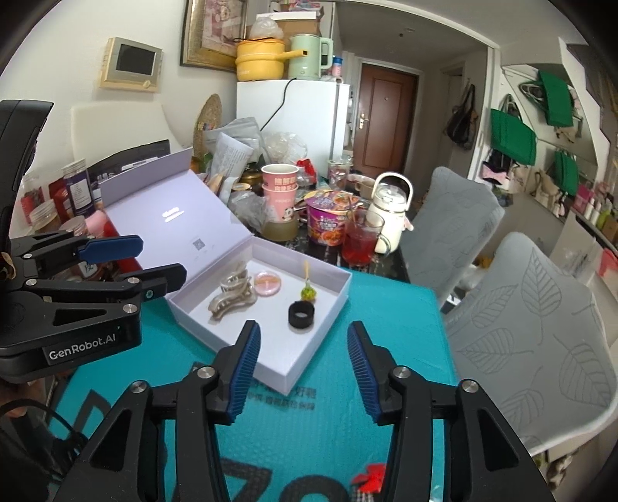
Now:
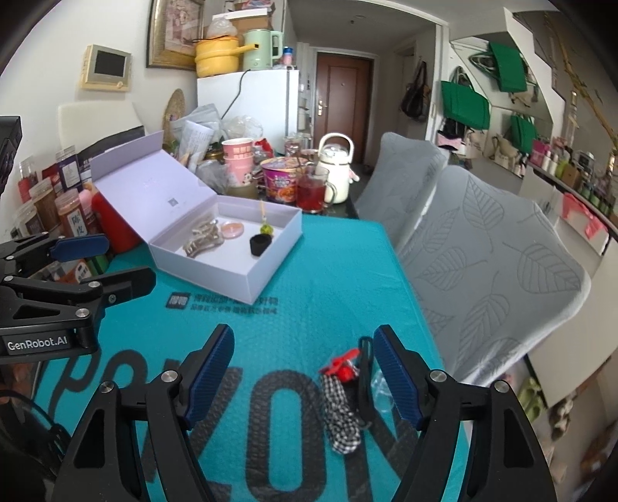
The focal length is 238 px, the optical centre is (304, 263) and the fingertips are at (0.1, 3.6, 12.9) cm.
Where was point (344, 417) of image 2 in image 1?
out of view
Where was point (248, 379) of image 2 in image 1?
[278, 481]
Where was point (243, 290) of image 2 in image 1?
[278, 373]
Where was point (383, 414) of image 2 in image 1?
out of view
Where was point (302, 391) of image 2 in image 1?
[331, 496]
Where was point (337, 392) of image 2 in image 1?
out of view
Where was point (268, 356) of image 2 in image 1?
[301, 459]
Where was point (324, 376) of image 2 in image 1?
[357, 490]
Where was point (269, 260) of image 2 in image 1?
[309, 335]
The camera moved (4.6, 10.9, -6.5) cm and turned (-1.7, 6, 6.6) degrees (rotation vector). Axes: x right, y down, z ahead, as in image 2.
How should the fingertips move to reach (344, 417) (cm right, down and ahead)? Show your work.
Same point in image 1: out of view, so can't triangulate
Depth by eye ≈ 20.3 cm
Right of the camera ≈ 4.1 cm
Down from the camera ≈ 15.7 cm
From the fingertips = (right, down, depth) − fingertips = (4.1, 15.7, 20.3) − (0.1, 3.6, 12.9) = (4.0, 12.1, 7.4) cm
Between the fingers? no
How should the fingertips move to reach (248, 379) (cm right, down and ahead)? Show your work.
Same point in image 1: (278, 481)
Lens distortion: too large to triangulate
Depth by eye ≈ 25.5 cm
Right of the camera ≈ -6.6 cm
Down from the camera ≈ 13.9 cm
From the fingertips = (right, down, depth) − fingertips = (-6.6, 13.9, 25.5) − (0.1, 3.6, 12.9) = (-6.7, 10.3, 12.6) cm
Between the fingers? no
